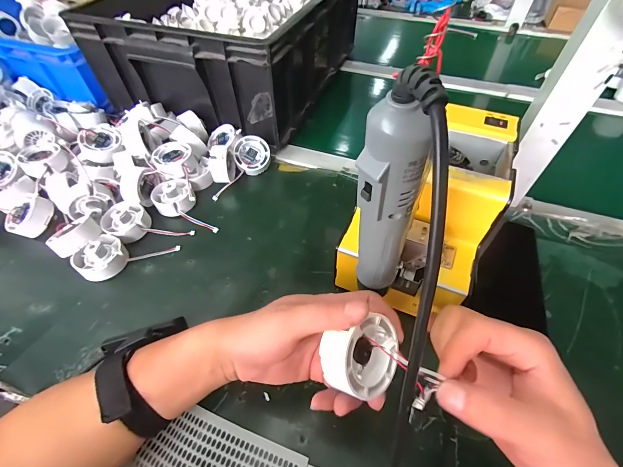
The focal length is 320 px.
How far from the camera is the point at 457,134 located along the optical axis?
1.046ft

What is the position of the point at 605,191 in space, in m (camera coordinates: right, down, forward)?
(0.802, -0.114, 0.859)

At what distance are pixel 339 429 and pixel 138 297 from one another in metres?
0.263

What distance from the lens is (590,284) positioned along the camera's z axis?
36.2 cm

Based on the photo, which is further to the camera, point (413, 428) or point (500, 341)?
point (413, 428)

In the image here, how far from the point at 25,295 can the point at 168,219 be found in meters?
0.190

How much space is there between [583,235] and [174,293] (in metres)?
0.506

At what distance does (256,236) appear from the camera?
42.0cm

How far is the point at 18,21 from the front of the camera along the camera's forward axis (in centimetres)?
69.2

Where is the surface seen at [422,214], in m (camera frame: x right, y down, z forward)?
(0.102, -0.018, 0.289)

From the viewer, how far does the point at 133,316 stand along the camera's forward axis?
35.6cm

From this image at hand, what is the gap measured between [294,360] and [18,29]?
96.4cm

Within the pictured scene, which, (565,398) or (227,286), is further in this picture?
(227,286)

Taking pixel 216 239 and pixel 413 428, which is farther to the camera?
pixel 216 239

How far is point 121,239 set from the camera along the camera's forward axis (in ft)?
1.307

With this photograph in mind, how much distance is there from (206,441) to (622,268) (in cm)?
48.8

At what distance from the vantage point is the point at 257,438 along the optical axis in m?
0.276

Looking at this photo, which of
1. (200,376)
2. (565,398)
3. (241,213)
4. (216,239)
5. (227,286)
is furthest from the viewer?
(241,213)

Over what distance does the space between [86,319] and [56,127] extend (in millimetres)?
360

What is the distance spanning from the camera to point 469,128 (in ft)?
1.024

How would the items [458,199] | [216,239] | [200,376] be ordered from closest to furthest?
[200,376] → [458,199] → [216,239]

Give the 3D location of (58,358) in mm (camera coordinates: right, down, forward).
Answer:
(-260, 128, 322)

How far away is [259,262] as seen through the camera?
38.8 centimetres
